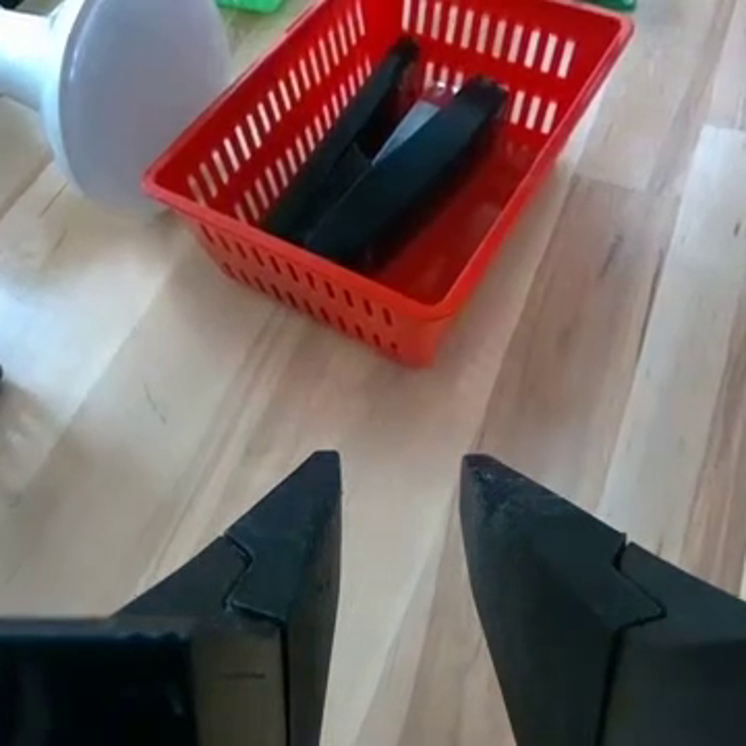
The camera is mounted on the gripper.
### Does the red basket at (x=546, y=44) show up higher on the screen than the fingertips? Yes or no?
Yes.

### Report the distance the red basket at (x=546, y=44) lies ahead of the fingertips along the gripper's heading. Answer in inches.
About 8 inches along the axis.

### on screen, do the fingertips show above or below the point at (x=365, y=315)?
The fingertips appear below the point at (x=365, y=315) in the picture.

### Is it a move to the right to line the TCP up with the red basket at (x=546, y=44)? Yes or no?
Yes.

